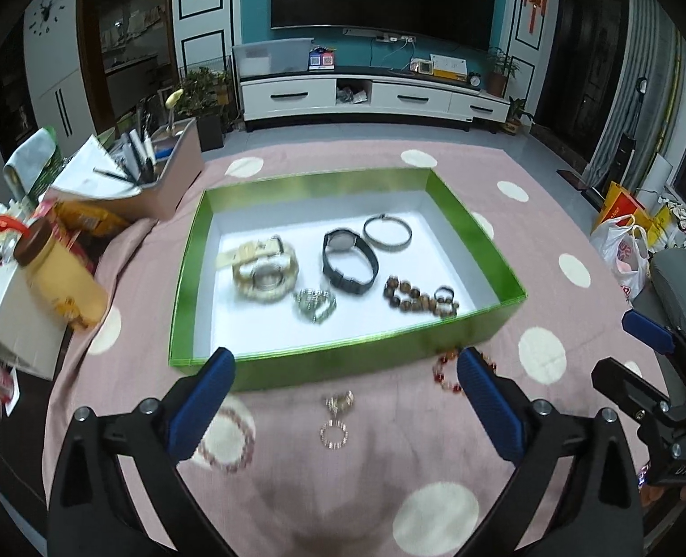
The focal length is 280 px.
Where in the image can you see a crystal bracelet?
(315, 303)

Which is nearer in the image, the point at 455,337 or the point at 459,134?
the point at 455,337

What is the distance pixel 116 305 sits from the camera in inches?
9.85

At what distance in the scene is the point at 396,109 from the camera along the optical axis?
1.617 metres

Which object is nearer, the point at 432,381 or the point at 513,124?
the point at 432,381

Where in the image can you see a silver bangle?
(386,231)

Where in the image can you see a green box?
(475,225)

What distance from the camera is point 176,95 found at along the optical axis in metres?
0.259

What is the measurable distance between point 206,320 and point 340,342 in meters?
0.144

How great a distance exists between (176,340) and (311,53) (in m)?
1.876

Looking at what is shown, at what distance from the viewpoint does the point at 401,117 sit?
1.698 m

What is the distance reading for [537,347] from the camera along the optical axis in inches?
9.46

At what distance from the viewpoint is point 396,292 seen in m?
0.280

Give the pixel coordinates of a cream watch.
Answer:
(265, 267)

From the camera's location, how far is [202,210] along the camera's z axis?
256 millimetres

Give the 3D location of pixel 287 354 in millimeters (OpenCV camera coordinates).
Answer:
(-33, 46, 161)

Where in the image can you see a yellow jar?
(59, 274)

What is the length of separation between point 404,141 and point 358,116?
1.422 metres

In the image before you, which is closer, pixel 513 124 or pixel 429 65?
pixel 429 65

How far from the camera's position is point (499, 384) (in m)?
0.080

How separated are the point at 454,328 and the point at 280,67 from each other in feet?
5.912

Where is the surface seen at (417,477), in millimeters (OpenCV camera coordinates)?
(58, 158, 170)

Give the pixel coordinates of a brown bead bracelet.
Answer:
[419, 296]
